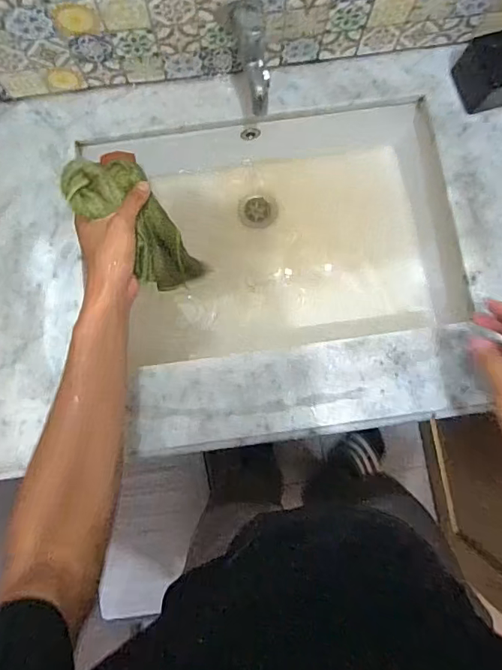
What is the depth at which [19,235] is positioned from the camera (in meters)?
0.567

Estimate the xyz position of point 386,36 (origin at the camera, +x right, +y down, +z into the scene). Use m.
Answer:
(0.166, -0.370, 0.548)

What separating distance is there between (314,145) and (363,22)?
206 millimetres

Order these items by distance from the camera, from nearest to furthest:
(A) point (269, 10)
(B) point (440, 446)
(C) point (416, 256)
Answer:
1. (A) point (269, 10)
2. (C) point (416, 256)
3. (B) point (440, 446)

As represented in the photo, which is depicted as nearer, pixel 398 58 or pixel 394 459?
pixel 398 58

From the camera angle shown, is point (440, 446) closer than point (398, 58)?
No

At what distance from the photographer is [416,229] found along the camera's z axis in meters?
0.695

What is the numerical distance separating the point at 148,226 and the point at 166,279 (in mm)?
64

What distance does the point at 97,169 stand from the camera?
45.8cm

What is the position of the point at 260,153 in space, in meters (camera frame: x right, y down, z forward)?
(0.014, -0.283, 0.702)

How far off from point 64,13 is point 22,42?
0.225ft

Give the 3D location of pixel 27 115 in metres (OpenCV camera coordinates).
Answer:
(-0.284, -0.282, 0.567)

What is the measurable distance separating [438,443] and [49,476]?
43.85 inches

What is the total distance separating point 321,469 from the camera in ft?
4.495

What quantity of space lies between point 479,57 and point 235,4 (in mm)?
293

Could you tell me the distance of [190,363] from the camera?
1.869 ft

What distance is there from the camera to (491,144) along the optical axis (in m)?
0.584

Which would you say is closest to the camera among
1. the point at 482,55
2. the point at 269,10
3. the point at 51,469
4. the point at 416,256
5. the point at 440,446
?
the point at 51,469

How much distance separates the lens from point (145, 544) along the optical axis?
0.941 metres

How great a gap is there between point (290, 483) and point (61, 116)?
108.6cm

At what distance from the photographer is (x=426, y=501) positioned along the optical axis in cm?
137.8

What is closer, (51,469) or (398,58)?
(51,469)

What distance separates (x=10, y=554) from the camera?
383mm
